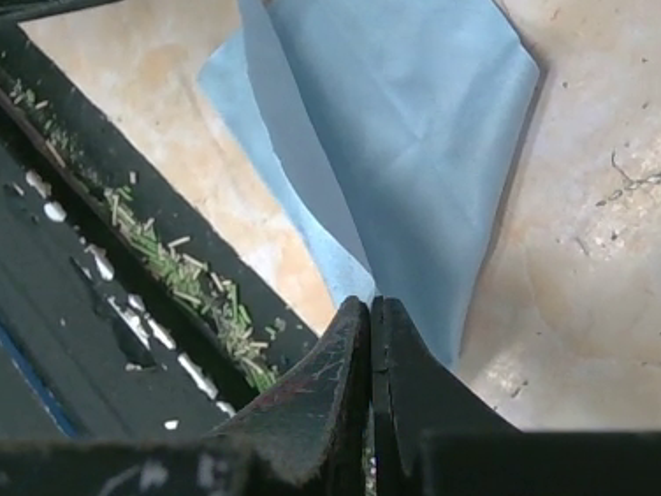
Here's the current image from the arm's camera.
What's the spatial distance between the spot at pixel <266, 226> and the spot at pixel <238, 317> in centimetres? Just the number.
5

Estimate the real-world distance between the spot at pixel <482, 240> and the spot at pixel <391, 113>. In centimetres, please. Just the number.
4

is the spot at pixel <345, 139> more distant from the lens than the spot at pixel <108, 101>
no

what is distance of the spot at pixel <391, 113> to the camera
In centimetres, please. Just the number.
19

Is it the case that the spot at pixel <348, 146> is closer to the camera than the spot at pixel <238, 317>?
yes

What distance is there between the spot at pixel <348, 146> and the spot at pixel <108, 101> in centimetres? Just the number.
11

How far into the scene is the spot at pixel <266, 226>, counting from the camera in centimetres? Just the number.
22

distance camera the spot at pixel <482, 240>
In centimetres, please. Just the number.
18

